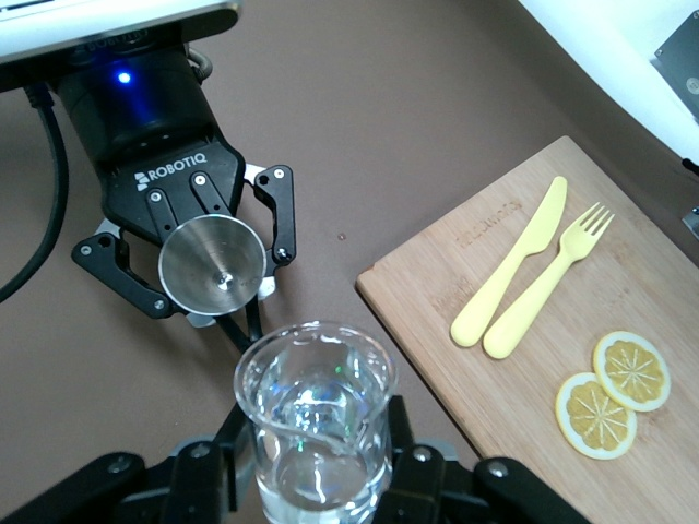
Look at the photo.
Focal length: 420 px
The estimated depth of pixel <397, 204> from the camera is 363 millimetres.
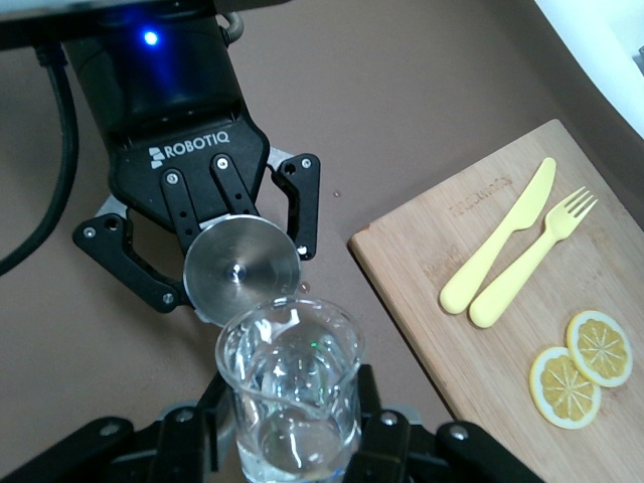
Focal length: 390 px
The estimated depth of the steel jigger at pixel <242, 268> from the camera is 172 millimetres.
